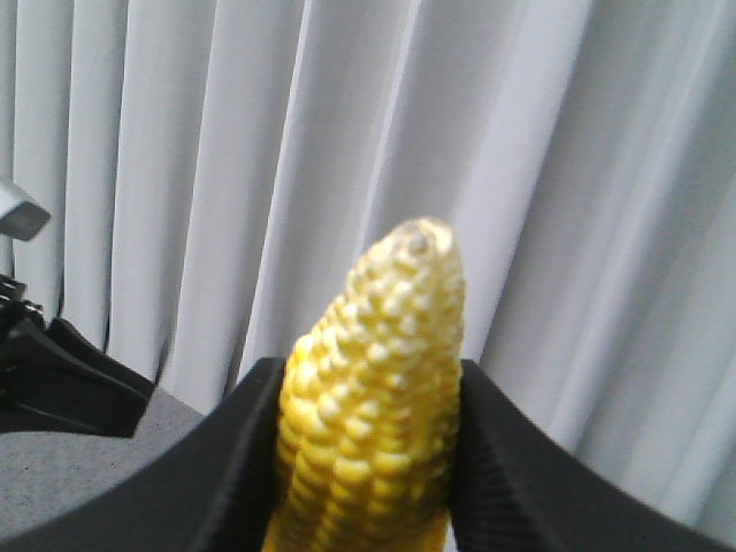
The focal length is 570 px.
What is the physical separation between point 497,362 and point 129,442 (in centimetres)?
49.5

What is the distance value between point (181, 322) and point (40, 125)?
35.8 cm

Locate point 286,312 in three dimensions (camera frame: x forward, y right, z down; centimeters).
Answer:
(74.0, -10.8, 6.9)

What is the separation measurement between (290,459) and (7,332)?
221 mm

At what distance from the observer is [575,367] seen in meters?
0.565

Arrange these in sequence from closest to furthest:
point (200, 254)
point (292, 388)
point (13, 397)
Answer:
point (292, 388), point (13, 397), point (200, 254)

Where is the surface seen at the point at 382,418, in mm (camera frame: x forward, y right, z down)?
(91, 2, 25)

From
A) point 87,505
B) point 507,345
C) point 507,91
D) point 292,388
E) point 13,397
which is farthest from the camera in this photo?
point 507,345

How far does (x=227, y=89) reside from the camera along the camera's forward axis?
667 mm

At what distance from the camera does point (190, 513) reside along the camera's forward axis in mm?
67

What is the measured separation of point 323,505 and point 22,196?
0.296 m

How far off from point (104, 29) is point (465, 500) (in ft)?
2.635

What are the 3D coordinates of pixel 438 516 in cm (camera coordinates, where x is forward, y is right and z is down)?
(10.0, 1.2, 4.5)

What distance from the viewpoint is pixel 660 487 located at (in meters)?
0.566

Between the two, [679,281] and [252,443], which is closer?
[252,443]

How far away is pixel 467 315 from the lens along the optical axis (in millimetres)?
592

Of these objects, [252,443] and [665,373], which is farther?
[665,373]

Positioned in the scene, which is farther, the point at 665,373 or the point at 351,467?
the point at 665,373

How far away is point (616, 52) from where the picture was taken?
0.501m

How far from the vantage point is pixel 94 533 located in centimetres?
6.5

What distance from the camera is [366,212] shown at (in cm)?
61.3

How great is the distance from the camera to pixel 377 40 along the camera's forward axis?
59.3 centimetres

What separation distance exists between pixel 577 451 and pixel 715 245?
256 mm
